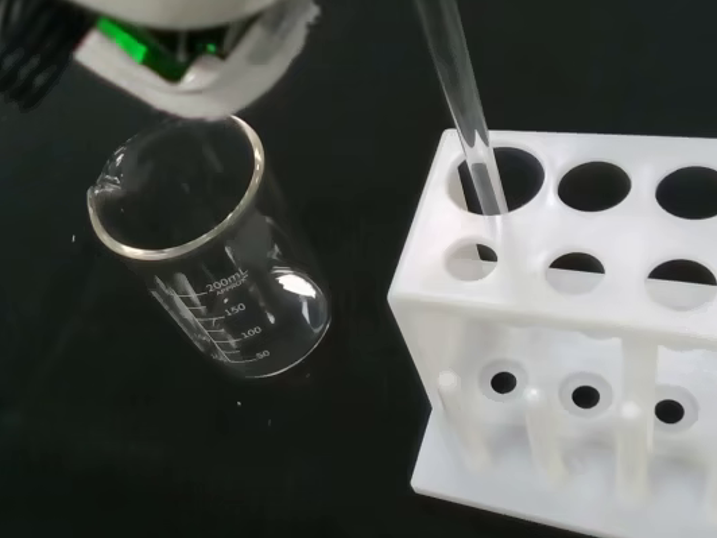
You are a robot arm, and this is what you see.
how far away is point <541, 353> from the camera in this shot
roughly 0.319 m
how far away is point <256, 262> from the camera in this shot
roughly 0.299 m
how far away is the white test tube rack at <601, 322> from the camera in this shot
roughly 0.230 m
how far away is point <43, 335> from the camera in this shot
roughly 0.400 m
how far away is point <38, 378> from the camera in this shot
roughly 0.386 m
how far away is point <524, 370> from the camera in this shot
roughly 0.319 m
